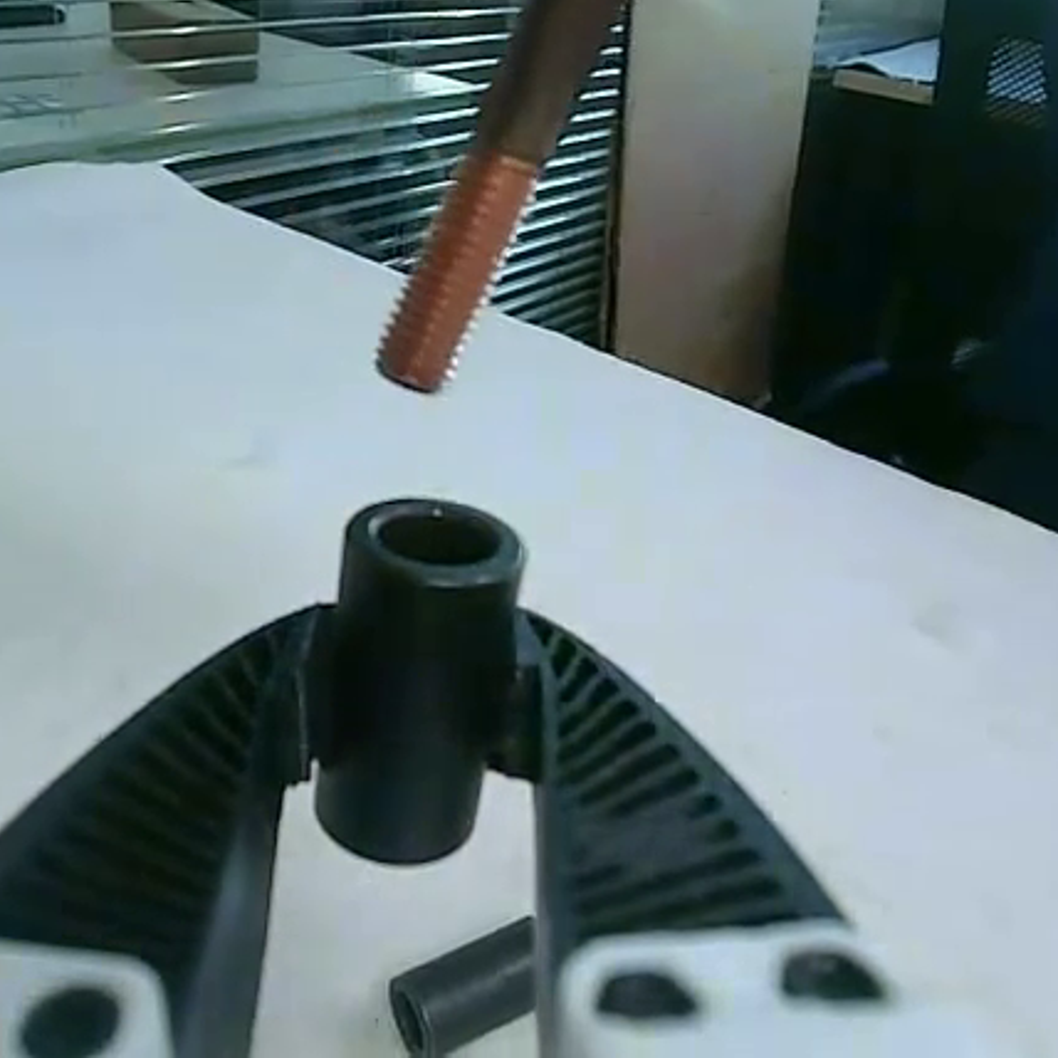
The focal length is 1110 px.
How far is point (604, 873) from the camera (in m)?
0.089
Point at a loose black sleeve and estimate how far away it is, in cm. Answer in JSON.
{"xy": [468, 992], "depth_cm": 23.1}
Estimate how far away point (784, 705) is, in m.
0.337
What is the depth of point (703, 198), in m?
1.895
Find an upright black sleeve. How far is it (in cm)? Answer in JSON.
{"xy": [421, 666], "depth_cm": 11.9}
